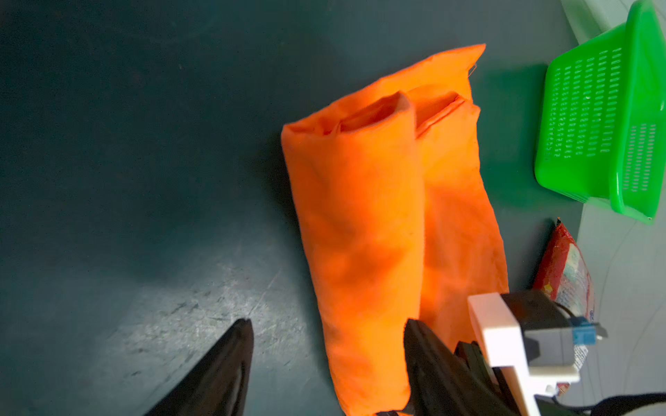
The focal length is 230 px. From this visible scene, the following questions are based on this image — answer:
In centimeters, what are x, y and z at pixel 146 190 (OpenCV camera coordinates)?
(-9.9, -0.7, 12.6)

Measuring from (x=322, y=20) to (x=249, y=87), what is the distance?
0.248 ft

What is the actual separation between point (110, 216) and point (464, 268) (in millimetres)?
297

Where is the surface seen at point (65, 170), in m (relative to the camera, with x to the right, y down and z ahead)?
(-0.125, -0.015, 0.109)

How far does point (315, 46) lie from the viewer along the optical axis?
169 mm

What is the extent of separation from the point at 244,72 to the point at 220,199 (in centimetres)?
7.6

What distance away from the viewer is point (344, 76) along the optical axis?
0.183 m

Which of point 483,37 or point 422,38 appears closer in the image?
point 422,38

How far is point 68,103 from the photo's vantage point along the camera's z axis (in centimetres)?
10.8

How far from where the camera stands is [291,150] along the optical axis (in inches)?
4.91

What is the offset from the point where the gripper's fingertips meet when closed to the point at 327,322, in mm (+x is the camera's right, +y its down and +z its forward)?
(-2, 26, 64)

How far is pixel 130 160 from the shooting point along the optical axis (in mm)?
121

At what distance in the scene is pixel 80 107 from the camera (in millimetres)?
110

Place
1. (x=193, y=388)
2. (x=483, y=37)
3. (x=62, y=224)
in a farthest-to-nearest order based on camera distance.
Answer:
(x=483, y=37) > (x=62, y=224) > (x=193, y=388)

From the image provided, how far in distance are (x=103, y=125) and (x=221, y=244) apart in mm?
81

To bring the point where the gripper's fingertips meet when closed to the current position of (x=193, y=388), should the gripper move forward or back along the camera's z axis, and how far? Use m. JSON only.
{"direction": "back", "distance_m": 0.031}

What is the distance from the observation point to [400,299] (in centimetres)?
14.3

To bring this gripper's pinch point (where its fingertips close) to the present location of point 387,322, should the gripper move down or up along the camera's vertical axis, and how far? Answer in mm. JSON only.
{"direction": "down", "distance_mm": 20}

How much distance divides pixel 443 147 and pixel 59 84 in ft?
0.856

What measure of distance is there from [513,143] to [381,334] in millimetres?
339

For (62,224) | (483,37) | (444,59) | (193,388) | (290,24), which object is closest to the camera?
(193,388)

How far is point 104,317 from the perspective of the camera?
0.394 ft

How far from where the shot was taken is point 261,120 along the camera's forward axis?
154 millimetres

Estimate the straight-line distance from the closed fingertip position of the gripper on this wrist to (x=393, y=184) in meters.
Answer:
0.074

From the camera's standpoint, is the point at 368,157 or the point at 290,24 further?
the point at 290,24

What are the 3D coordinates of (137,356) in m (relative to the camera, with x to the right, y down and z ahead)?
(-0.107, 0.080, 0.128)

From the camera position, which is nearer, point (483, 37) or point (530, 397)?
point (530, 397)
